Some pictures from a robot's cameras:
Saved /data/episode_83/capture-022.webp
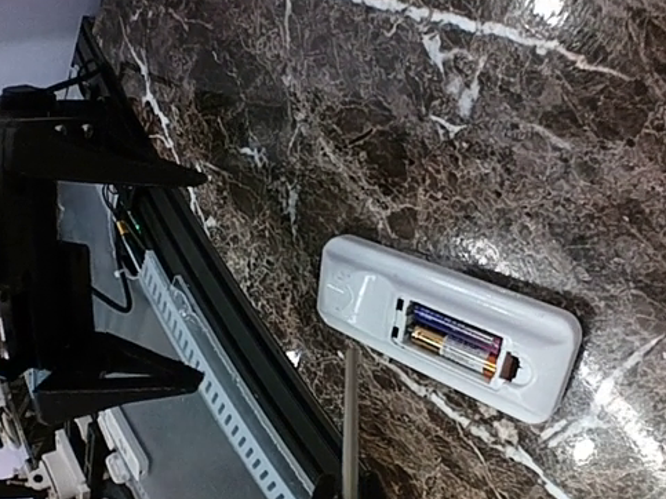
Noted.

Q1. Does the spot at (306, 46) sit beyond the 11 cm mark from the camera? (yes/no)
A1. Yes

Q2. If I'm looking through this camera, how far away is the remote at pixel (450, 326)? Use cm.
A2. Roughly 18.9 cm

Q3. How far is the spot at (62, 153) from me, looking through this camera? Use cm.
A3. Roughly 15.7 cm

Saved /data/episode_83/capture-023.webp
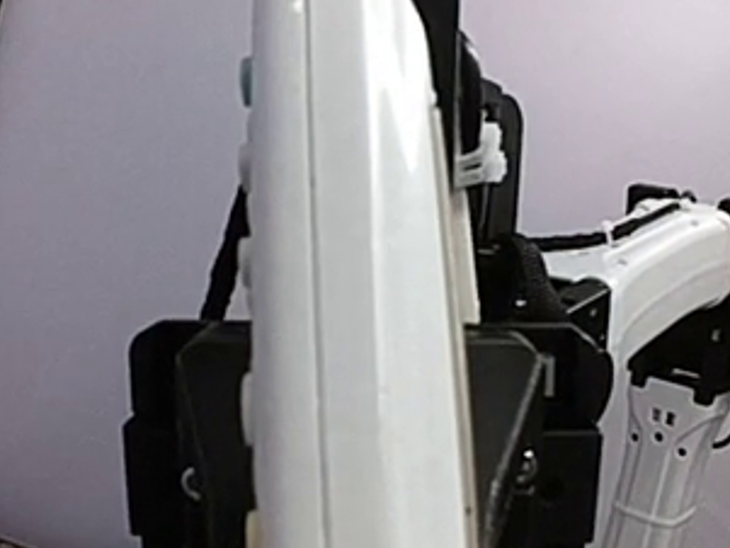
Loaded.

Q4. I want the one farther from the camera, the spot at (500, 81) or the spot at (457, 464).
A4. The spot at (500, 81)

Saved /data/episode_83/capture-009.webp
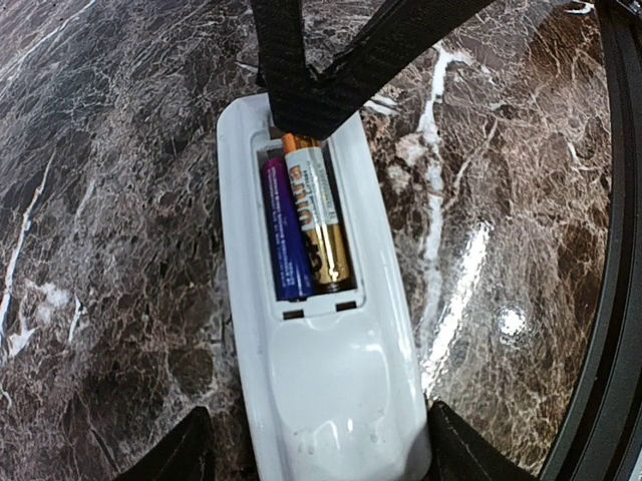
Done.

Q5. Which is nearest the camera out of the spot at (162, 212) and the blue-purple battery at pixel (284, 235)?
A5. The blue-purple battery at pixel (284, 235)

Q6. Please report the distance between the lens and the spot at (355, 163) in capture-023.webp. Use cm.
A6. Roughly 8.2 cm

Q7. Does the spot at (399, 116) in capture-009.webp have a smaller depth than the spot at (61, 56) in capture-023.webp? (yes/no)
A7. Yes

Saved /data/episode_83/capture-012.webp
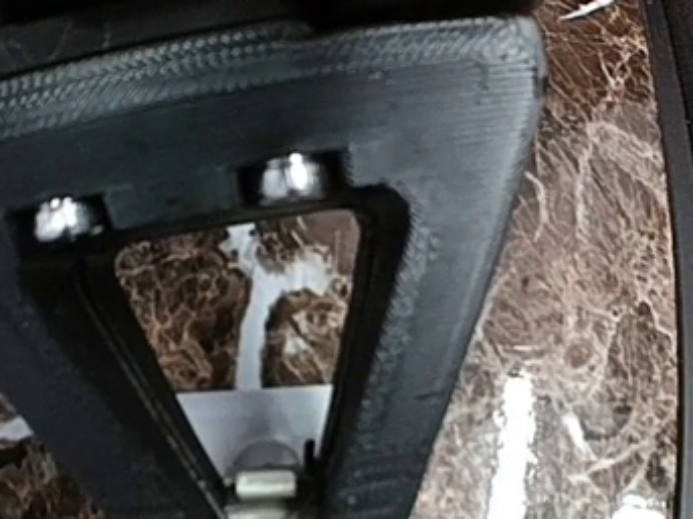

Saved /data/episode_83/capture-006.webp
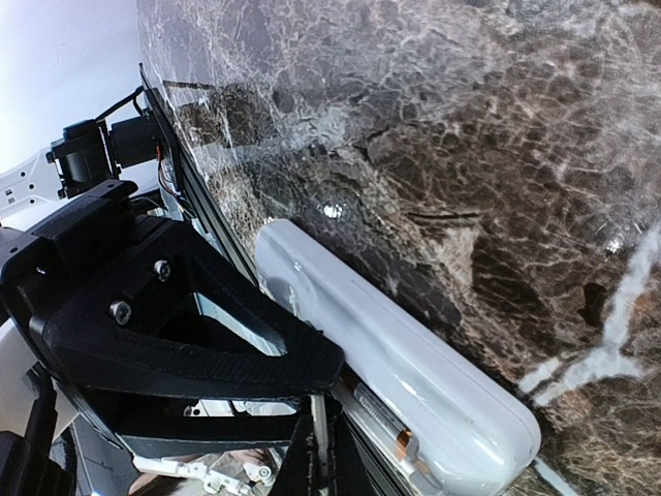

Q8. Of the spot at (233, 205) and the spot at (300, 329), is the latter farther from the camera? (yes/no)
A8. No

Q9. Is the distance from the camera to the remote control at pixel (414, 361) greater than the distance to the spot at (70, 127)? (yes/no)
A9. No

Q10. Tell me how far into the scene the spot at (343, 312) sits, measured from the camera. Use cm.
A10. Roughly 10.4 cm

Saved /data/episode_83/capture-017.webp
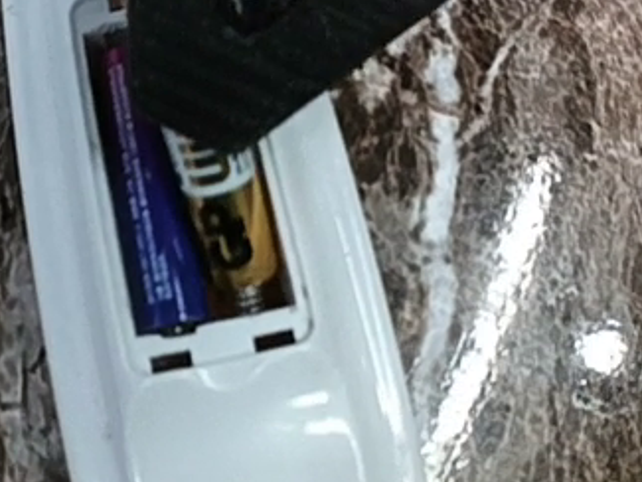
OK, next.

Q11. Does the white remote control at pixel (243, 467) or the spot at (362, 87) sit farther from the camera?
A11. The spot at (362, 87)

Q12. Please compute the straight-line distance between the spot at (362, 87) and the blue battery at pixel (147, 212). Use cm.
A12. Roughly 4.9 cm

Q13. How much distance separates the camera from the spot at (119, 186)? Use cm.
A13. Roughly 8.9 cm

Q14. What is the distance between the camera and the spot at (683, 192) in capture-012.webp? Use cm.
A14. Roughly 18.1 cm

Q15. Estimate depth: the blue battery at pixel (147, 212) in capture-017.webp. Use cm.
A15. Roughly 8.9 cm

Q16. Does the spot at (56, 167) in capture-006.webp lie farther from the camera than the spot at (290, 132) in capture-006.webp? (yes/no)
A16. Yes

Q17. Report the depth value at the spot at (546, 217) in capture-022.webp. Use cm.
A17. Roughly 17.3 cm

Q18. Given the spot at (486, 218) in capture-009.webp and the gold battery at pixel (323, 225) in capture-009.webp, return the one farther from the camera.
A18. The spot at (486, 218) in capture-009.webp

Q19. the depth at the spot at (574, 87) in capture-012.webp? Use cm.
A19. Roughly 19.7 cm

